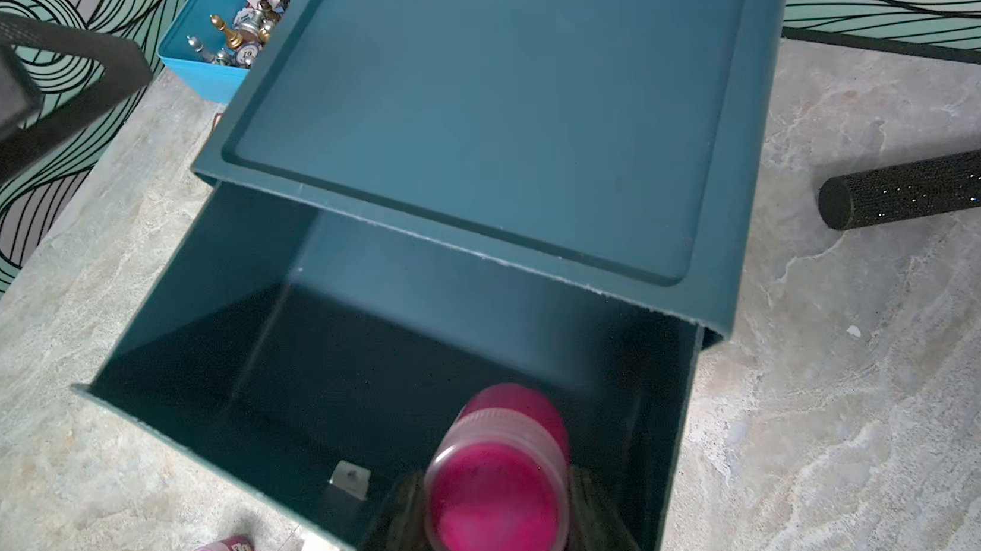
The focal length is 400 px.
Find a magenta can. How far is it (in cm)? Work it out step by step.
Pixel: (497, 516)
Edge pixels: (425, 487), (567, 487)
Apparent size = 567 - 425 = 142 px
True size: about 3.0 cm
Depth = focal length * true size / apparent size = 400 * 3.0 / 142 = 8.5 cm
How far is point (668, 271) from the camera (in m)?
0.109
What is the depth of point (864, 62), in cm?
35.8
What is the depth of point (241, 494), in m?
0.331
